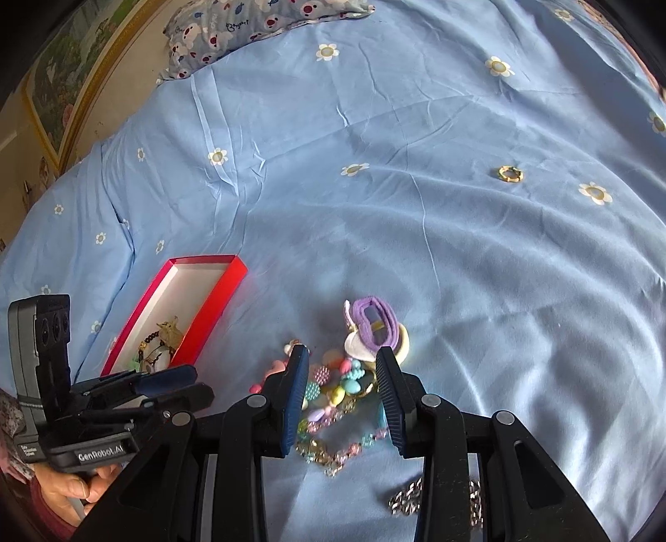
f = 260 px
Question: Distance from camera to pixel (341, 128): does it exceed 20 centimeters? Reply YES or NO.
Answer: YES

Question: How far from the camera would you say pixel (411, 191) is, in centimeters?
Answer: 26.0 centimeters, roughly.

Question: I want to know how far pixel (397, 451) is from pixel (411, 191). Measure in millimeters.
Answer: Somewhere around 246 millimeters.

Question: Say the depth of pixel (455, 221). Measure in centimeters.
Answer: Looks like 20.5 centimeters.

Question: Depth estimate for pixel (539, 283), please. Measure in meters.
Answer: Approximately 0.137 meters.

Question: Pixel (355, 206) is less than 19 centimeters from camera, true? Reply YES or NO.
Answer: NO

